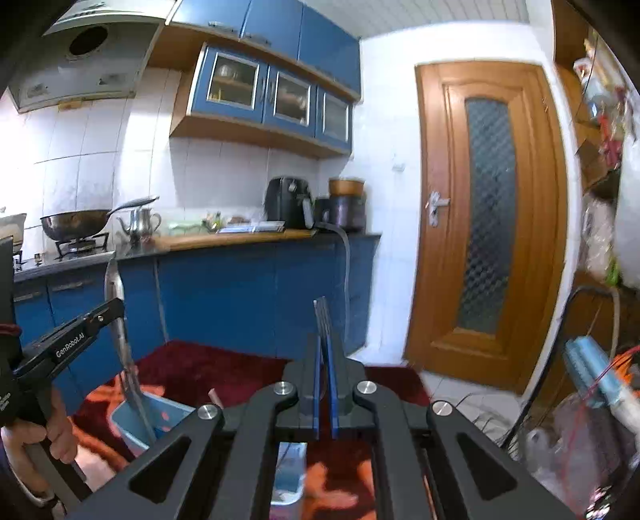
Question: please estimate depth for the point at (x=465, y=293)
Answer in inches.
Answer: about 44.9 inches

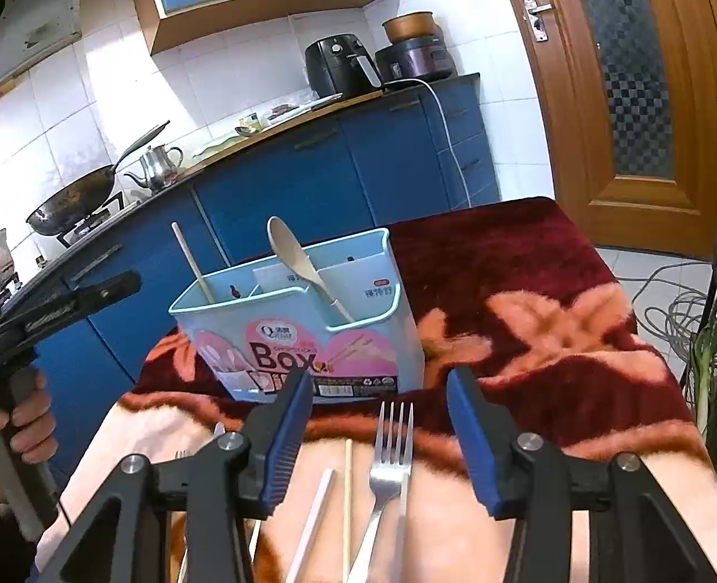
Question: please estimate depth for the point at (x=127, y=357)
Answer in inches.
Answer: about 27.9 inches

